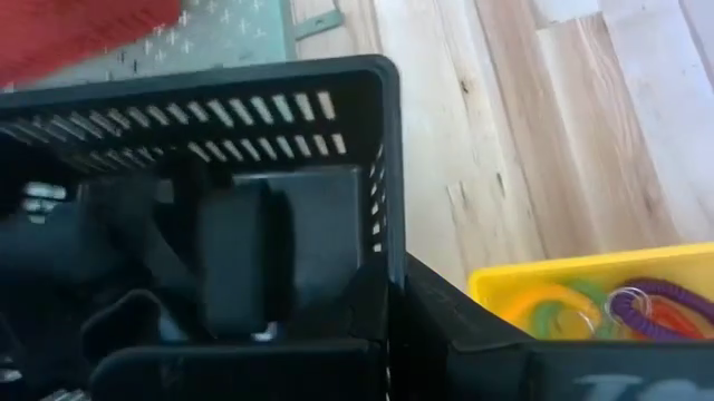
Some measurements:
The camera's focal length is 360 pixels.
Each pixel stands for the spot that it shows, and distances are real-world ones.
Work out how far the spot at <488, 100> is from the spot at <201, 305>.
Answer: 23.5 cm.
The spot at <177, 282> and the spot at <596, 244>: which one is nearer to the camera?
Answer: The spot at <177, 282>.
How far into the scene is the spot at <296, 111>, counting from the camera?
Answer: 11.5 cm.
Which of these two is further from the camera: the spot at <201, 305>, the spot at <695, 28>?
Answer: The spot at <695, 28>.
Find the depth of the spot at <488, 100>.
Answer: 26.8 cm.
how far away is the spot at <485, 158> from the camera in this shot
Answer: 26.2 cm.
